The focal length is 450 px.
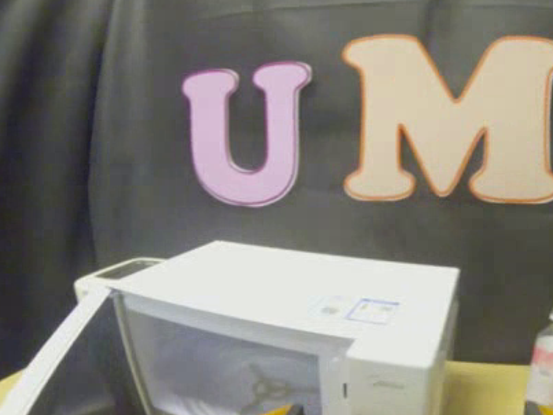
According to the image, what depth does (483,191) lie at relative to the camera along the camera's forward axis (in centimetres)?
64.9

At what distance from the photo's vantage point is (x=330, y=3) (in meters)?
0.73

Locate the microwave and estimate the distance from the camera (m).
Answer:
(378, 349), 0.369 m

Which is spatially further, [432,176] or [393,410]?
[432,176]

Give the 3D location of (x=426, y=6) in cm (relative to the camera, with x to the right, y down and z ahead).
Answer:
(22.8, -39.9, 65.1)

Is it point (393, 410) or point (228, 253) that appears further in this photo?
point (228, 253)

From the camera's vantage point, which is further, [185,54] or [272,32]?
[185,54]

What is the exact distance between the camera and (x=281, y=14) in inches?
30.71

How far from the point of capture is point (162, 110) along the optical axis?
95.0 cm

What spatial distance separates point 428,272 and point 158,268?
39.1 centimetres

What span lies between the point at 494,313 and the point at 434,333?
1.185 feet

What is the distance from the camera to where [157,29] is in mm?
944

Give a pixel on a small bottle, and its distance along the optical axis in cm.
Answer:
(552,356), 50.4 cm

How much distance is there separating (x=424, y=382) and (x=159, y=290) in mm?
338

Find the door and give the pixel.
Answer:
(55, 397)

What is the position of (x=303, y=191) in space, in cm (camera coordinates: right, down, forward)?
(5.0, -3.2, 80.2)

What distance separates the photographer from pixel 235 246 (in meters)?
0.73

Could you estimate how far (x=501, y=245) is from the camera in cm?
64.8

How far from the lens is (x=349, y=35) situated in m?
0.72

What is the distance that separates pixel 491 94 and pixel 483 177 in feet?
0.52
